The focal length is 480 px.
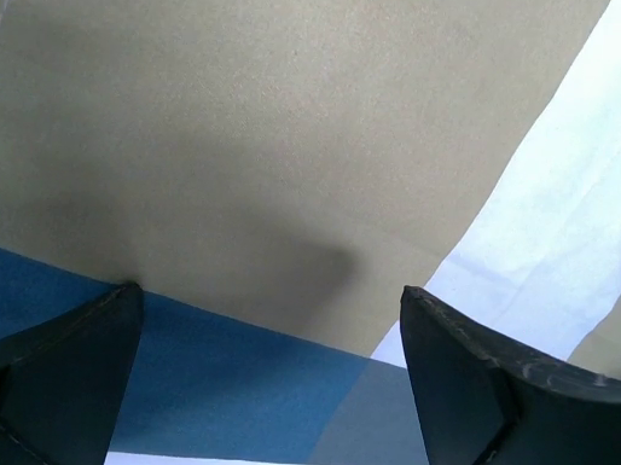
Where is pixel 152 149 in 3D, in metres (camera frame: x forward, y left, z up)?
(0.126, 0.042, 0.022)

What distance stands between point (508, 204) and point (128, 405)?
0.528 feet

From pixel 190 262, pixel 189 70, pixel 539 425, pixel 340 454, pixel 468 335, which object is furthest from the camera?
pixel 340 454

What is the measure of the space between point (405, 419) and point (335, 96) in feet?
0.536

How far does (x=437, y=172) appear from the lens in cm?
16.9

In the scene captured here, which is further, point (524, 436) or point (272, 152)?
point (272, 152)

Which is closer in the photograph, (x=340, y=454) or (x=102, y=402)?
(x=102, y=402)

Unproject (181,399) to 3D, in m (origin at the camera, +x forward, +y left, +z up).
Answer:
(0.168, 0.047, -0.060)

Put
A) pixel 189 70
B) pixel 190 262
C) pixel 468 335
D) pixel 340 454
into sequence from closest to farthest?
pixel 468 335 → pixel 189 70 → pixel 190 262 → pixel 340 454

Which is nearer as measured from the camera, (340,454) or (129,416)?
(129,416)

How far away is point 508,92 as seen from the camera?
16.7 cm

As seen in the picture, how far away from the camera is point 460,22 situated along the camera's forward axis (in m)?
0.148

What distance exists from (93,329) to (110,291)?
0.024 meters

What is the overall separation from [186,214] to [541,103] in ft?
0.432

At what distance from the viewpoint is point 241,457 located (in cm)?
19.5

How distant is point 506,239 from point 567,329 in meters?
0.090

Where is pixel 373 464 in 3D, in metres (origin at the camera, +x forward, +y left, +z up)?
(0.239, -0.032, -0.117)

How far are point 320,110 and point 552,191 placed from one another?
0.113 metres

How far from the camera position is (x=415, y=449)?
248 millimetres

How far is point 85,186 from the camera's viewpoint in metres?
0.122

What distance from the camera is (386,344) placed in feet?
0.655

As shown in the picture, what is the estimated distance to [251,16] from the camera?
0.400 ft

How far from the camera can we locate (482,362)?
8.7cm
